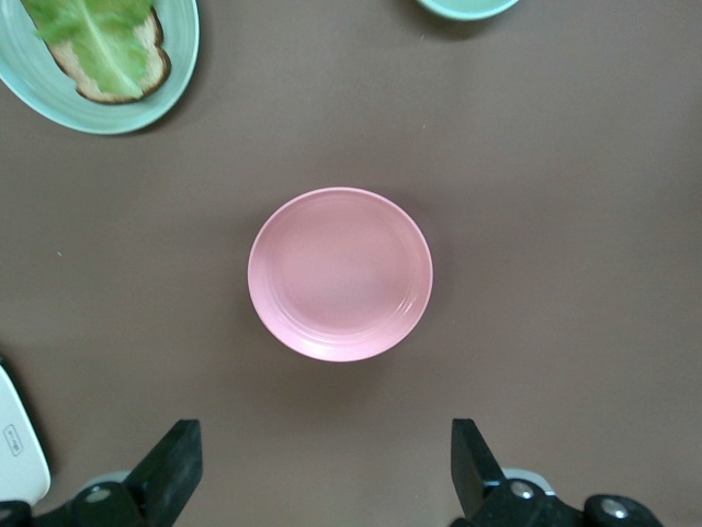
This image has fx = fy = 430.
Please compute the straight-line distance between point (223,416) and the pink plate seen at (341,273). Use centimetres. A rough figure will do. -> 24 centimetres.
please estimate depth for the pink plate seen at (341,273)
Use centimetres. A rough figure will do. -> 48 centimetres.
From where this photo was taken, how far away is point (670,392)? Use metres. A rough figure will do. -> 0.54 metres.
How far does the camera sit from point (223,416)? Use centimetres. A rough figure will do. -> 54 centimetres.
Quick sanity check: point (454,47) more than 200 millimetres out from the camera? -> Yes.
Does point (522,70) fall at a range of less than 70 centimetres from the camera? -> Yes.
